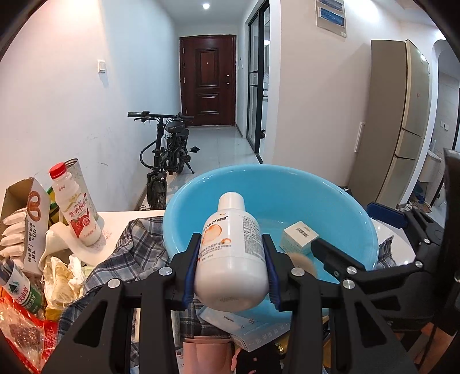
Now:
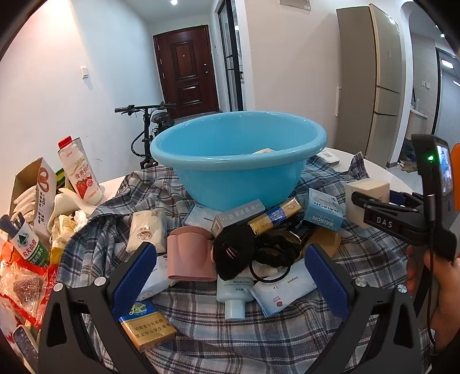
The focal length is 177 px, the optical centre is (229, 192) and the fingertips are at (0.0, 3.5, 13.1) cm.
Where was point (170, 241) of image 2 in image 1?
[187, 348]
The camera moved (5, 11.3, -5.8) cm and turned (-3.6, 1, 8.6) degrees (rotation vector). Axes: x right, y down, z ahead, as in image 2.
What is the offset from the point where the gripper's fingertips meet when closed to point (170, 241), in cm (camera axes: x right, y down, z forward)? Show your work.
In image 1: (187, 348)
Lens distortion: too large to triangulate
Depth by eye ≈ 20.8 cm
Right of the camera ≈ -7.4 cm
Down from the camera ≈ 6.1 cm
From the fingertips = (right, down, depth) − fingertips = (-7.4, 6.1, 20.8) − (0.0, 3.5, 13.1) = (-7.4, 2.6, 7.7) cm
Would closing now pinch that exact spot? no
